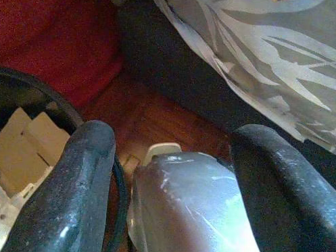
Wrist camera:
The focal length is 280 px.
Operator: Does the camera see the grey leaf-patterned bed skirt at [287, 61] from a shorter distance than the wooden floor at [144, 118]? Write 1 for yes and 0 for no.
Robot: 1
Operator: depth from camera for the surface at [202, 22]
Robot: 308 millimetres.
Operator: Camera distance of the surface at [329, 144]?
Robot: 363 millimetres.
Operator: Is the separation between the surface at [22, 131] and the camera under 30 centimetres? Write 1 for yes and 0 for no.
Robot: 0
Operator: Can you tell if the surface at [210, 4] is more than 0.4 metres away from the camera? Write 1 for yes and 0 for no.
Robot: 0
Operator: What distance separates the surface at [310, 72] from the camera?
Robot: 279 millimetres.
